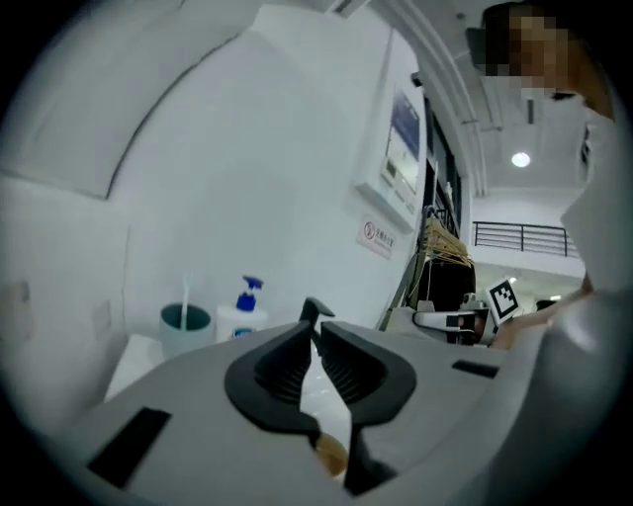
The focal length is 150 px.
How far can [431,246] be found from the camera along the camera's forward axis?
744mm

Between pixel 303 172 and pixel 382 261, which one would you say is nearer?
pixel 303 172

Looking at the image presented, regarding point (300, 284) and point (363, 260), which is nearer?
point (300, 284)

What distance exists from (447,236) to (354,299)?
28.85 inches

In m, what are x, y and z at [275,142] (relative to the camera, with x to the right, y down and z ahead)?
(-0.104, -0.280, 0.326)

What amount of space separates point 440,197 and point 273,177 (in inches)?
114.46

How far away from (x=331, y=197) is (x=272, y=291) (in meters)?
0.322

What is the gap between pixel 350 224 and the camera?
1.635ft

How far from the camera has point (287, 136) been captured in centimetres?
33.9

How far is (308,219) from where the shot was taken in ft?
1.333

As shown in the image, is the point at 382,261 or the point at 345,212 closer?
the point at 345,212

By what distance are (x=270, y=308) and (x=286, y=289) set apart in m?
0.066

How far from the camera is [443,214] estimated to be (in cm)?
222.7

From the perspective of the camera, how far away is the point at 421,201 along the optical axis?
0.738 metres

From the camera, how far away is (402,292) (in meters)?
0.660

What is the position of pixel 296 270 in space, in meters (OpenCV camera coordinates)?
(-0.054, 0.051, 0.398)

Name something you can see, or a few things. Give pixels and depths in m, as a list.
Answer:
- pump bottle (242, 312): 0.218 m

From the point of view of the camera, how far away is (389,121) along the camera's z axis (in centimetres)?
51.3
